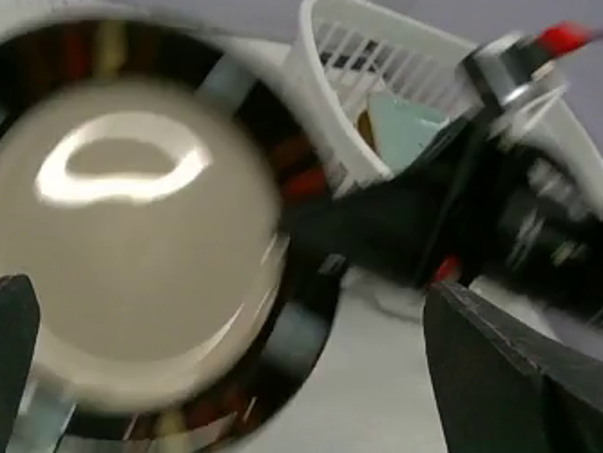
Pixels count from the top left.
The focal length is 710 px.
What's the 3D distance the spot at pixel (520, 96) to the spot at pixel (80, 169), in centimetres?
22.9
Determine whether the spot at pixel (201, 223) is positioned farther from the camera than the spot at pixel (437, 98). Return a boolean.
False
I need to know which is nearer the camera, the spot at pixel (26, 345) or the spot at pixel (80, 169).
spot at pixel (26, 345)
